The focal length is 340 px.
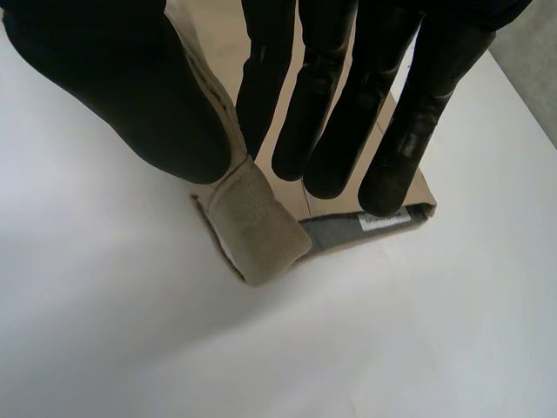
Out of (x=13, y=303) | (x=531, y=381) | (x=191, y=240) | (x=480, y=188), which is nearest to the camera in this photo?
(x=13, y=303)

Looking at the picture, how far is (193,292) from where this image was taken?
24.2 centimetres

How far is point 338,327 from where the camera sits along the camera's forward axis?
0.927ft

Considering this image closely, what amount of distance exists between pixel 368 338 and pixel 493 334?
16.8 cm

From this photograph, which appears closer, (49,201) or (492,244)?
(49,201)

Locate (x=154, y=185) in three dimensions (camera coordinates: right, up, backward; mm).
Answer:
(-90, 15, -256)

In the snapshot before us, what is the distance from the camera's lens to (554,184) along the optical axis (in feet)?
1.892

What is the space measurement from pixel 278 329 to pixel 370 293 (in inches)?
3.90

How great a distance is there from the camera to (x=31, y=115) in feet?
0.788

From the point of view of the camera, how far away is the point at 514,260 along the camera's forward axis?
16.90 inches

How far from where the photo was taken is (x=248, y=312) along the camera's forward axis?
0.835 feet

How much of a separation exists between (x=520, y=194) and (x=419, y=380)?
36.0cm

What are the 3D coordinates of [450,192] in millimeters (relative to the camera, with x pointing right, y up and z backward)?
(218, 17, -425)

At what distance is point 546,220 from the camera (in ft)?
1.673

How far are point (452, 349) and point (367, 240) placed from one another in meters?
0.133

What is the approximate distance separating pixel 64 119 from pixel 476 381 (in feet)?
1.394

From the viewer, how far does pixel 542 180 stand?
56.1cm

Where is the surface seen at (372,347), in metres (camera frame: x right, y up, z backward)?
(0.082, -0.120, -0.290)

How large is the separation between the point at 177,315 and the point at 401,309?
8.05 inches

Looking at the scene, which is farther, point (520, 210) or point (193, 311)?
point (520, 210)

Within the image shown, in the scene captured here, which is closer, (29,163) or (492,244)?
(29,163)

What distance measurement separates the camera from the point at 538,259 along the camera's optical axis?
0.456 metres

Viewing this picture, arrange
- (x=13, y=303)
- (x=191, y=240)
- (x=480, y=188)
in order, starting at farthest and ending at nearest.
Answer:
(x=480, y=188) → (x=191, y=240) → (x=13, y=303)
